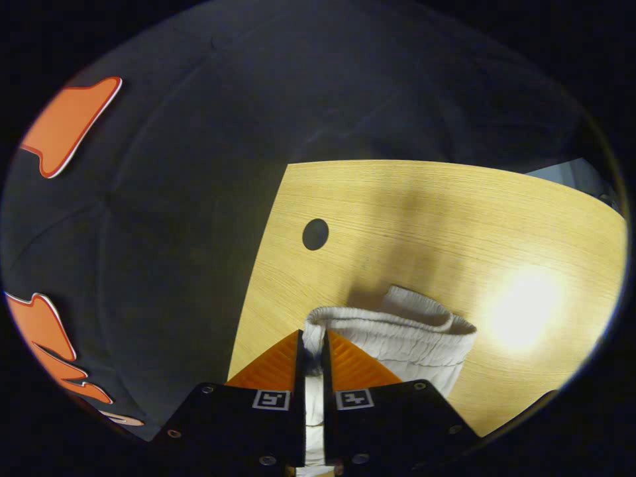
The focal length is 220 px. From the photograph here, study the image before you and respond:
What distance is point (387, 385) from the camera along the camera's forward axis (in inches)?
2.62

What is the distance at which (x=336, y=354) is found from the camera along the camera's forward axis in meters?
0.103

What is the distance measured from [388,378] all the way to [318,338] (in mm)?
58

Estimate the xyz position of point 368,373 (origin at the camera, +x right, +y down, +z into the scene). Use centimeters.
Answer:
(2.6, 7.1, 8.3)

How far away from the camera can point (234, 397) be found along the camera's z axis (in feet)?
0.185

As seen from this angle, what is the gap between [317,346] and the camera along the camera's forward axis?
0.119 m

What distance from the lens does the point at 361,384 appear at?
0.243 feet

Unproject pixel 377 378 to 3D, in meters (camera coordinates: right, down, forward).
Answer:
(0.030, 0.072, 0.078)

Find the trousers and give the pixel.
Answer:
[396,338]

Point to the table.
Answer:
(446,219)

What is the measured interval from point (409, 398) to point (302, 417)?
4.2 centimetres

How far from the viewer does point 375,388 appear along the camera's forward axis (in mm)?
66

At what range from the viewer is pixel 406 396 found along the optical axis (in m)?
0.057

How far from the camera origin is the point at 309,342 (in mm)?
123

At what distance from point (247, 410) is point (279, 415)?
0.039 feet

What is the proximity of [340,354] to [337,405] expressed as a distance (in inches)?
1.82
